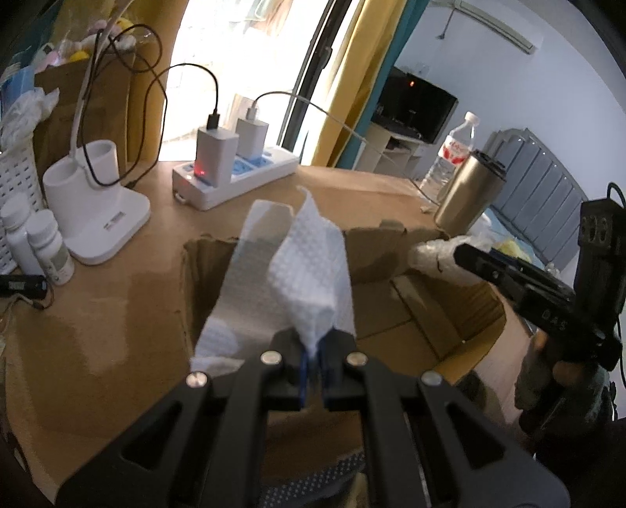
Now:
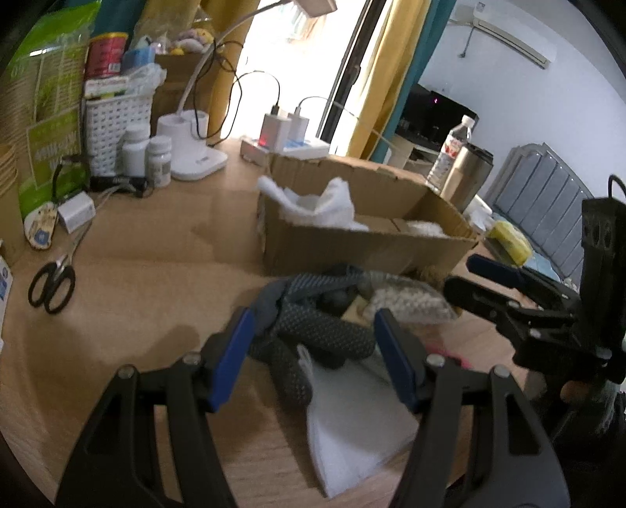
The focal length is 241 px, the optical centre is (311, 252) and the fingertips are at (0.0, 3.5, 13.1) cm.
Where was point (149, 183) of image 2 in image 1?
[48, 282]
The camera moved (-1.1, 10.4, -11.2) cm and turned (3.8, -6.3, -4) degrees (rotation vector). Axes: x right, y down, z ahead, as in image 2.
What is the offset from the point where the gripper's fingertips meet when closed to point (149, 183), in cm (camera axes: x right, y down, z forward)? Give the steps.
Match in image 1: (48, 282)
Lens distortion: too large to triangulate
Depth ≈ 24.3 cm
Right of the camera ≈ -20.3 cm
Down from the camera ≈ -8.7 cm
From the fingertips = (right, down, depth) - fingertips = (-20.3, -8.7, 24.3) - (0.0, 3.5, 13.1) = (-20.3, -12.2, 11.2) cm
Between the fingers? no
